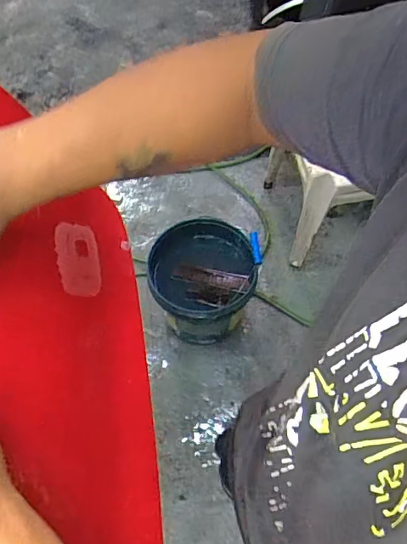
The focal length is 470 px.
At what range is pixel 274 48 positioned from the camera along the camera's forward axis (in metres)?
0.353

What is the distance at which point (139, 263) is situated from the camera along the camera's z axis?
5.658ft

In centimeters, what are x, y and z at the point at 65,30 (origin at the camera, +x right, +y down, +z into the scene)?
(-70.6, -123.2, 243.8)

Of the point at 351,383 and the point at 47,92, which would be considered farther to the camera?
the point at 47,92

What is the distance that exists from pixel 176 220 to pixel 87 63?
1.125 metres

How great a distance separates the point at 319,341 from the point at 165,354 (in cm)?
50.8

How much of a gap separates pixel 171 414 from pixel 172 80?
1240 millimetres

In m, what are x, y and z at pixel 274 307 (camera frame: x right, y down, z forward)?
(0.247, 0.122, 1.636)

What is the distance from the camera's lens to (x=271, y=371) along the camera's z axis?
151.6 centimetres

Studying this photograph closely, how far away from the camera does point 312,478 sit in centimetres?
36.1

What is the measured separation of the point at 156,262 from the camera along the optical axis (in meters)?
1.415

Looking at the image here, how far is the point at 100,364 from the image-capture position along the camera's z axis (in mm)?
586

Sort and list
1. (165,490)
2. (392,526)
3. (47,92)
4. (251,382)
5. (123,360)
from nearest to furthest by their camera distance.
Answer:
(392,526) < (123,360) < (165,490) < (251,382) < (47,92)

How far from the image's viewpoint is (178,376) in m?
1.509

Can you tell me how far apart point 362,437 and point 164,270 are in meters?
1.138

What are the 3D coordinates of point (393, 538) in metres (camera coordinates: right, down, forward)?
(0.111, 0.155, 0.274)

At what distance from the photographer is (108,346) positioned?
0.594 metres

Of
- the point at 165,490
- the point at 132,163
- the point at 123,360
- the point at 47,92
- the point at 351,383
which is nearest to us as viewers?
the point at 351,383

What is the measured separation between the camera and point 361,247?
1.688 m

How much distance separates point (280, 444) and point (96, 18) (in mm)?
2587

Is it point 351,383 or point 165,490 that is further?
point 165,490

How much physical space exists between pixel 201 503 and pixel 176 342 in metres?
0.491

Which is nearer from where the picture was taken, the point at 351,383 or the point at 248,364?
the point at 351,383
